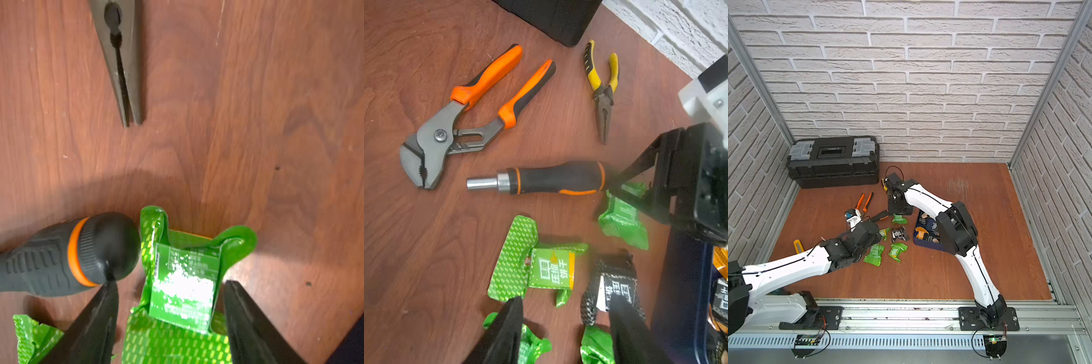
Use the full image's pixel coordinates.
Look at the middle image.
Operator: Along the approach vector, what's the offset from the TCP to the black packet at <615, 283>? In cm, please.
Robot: 7.0 centimetres
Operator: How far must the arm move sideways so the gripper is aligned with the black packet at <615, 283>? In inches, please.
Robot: 1.7 inches right
